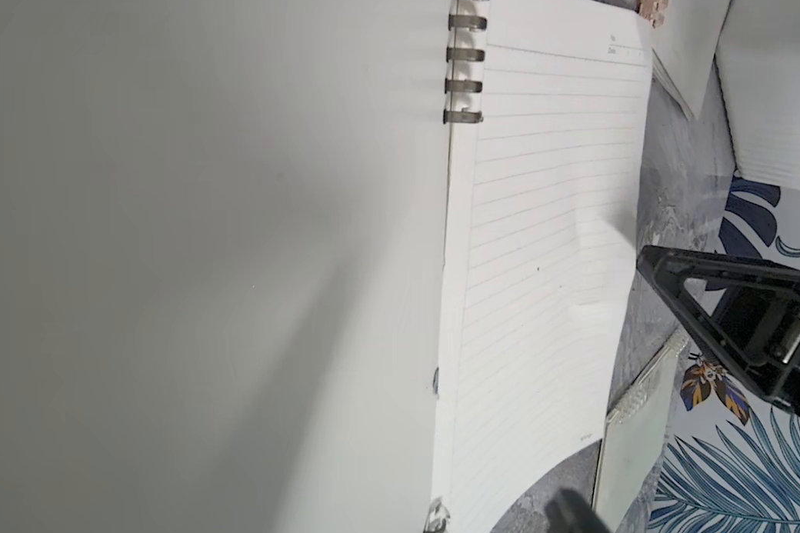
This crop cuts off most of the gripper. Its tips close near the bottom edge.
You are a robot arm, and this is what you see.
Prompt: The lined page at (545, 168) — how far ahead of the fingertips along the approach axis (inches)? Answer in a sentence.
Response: The axial distance from the jaws to the lined page at (545, 168) is 6.8 in.

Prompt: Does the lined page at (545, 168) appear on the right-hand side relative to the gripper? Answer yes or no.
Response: Yes.

